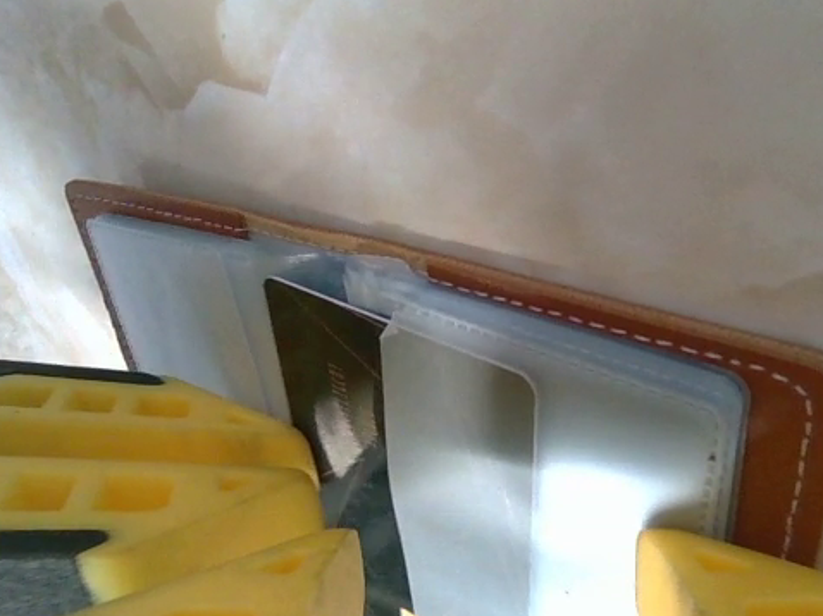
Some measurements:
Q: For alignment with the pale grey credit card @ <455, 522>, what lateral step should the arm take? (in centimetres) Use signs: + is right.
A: -0.8
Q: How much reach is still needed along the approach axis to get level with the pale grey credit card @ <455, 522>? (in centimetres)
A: 1.7
